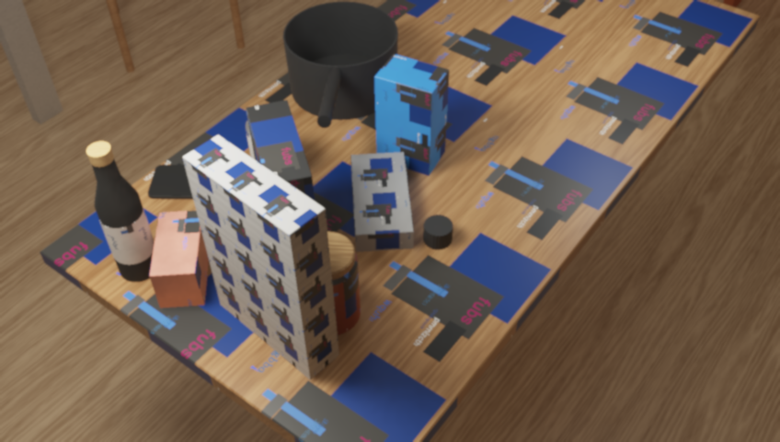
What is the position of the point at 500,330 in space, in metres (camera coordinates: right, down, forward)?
(0.152, 0.150, 1.133)

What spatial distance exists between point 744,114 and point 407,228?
1.79 meters

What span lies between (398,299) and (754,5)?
244.7 centimetres

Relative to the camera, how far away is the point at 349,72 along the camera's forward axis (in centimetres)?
137.1

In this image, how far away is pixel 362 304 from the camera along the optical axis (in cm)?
116.6

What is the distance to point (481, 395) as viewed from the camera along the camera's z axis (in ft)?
6.24

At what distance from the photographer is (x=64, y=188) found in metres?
2.39

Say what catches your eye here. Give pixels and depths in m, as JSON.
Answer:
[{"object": "box", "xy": [179, 261], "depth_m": 1.130}]

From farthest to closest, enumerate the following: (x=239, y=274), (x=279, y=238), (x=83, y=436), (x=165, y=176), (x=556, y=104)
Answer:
(x=83, y=436) > (x=556, y=104) > (x=165, y=176) > (x=239, y=274) > (x=279, y=238)

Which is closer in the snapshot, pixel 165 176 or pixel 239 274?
pixel 239 274

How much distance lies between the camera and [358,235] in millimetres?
1206

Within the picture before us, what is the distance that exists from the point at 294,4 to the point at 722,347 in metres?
1.92

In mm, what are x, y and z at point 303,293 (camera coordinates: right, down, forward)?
(-100, 84, 957)

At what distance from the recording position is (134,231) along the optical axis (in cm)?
112.9

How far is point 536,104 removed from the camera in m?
1.47

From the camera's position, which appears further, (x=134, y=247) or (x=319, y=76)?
(x=319, y=76)

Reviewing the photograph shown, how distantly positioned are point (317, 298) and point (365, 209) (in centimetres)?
28.0

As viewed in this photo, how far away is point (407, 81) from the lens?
1.24m
